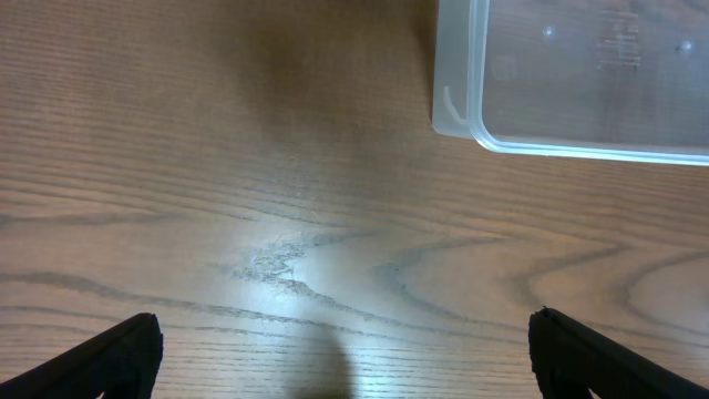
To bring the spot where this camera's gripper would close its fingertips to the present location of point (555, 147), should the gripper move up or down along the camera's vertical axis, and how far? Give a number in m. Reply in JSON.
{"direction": "up", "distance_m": 0.061}

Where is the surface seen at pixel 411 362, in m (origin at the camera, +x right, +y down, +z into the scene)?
(0.045, 0.136, 0.298)

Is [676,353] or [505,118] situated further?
[676,353]

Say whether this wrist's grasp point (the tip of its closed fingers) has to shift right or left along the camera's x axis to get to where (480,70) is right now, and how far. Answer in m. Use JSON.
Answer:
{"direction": "right", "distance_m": 0.062}

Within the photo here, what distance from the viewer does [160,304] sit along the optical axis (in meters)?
0.27

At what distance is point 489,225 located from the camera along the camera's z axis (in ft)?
0.95

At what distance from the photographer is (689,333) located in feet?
1.07

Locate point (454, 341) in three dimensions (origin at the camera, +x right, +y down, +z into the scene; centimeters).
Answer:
(8.1, 11.9, 30.0)

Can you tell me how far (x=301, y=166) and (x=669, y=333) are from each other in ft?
1.19

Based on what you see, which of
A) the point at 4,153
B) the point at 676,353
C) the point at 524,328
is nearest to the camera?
the point at 4,153

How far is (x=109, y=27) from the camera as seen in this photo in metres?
0.23

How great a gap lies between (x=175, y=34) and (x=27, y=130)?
117 mm

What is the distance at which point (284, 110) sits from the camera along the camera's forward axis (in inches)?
10.08

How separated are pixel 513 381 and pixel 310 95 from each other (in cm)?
29.4

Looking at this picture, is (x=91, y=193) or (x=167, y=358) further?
(x=167, y=358)

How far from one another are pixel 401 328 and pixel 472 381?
83 mm

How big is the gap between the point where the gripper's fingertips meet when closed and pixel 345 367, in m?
0.22

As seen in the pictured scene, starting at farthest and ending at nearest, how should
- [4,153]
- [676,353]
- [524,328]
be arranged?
[676,353] → [524,328] → [4,153]

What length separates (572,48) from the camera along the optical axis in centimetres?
27.4

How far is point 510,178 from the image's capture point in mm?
285

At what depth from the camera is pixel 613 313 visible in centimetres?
31.5

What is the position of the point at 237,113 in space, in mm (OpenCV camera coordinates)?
(-84, -61, 253)

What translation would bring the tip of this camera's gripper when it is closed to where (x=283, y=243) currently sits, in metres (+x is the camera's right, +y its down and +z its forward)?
(-0.055, -0.001, 0.175)

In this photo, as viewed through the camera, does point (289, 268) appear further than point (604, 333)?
No

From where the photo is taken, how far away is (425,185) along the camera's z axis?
0.28 meters

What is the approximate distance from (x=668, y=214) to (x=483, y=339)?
0.634 ft

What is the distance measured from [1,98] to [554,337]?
33.1cm
